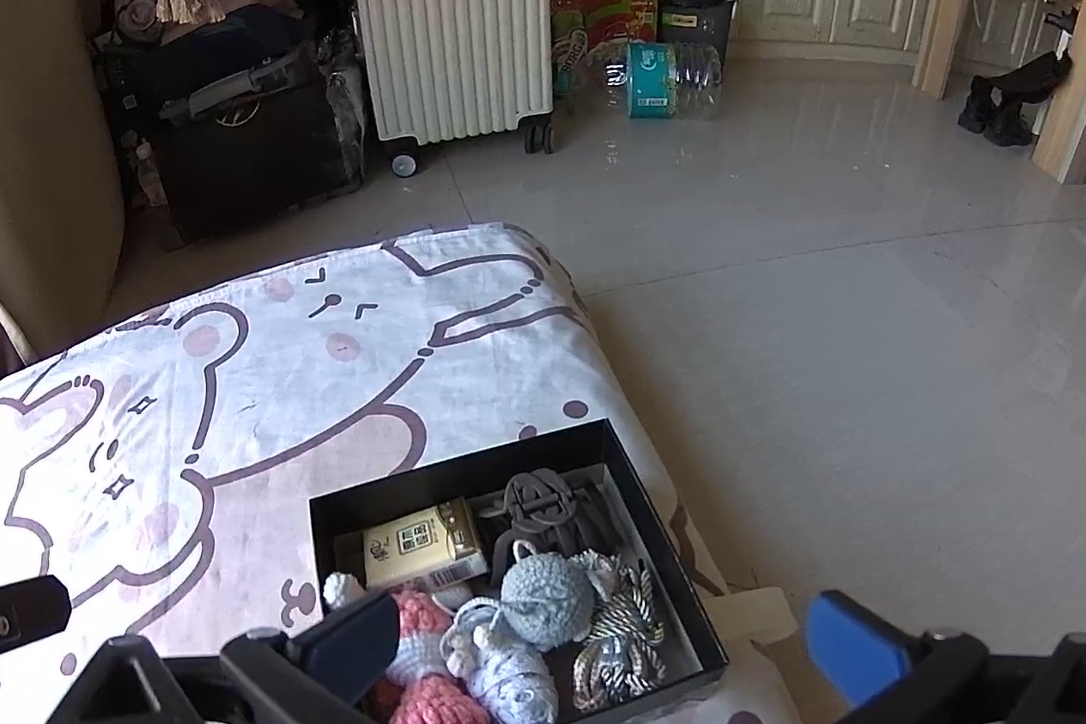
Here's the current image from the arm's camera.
The blue-grey crocheted toy @ [546, 593] lies at a distance from the black box @ [589, 449] of about 0.12 m.
To fit around the blue-grey crocheted toy @ [546, 593], the fingers should spread 0.05 m.
The black box @ [589, 449] sits 0.43 m from the camera.
Between the cartoon-print bedspread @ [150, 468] and the blue-grey crocheted toy @ [546, 593], the one lying at greater depth is the cartoon-print bedspread.
